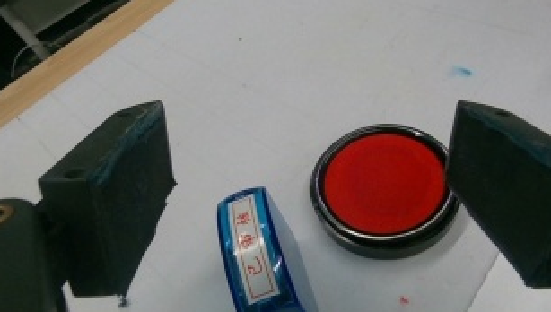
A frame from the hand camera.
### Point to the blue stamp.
<268, 282>

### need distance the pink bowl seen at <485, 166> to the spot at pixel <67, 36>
I can't see the pink bowl here.

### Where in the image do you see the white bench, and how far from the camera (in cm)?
<467, 17>, 25.0 cm

